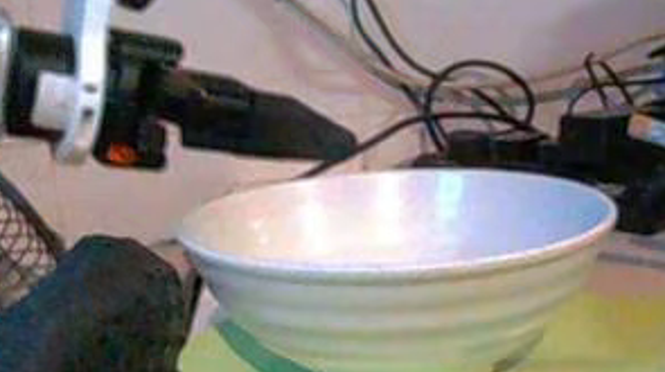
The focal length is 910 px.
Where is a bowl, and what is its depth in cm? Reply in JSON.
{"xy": [391, 271], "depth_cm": 26.5}
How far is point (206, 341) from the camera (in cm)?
37.7
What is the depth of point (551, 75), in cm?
85.8
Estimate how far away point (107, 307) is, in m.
0.081
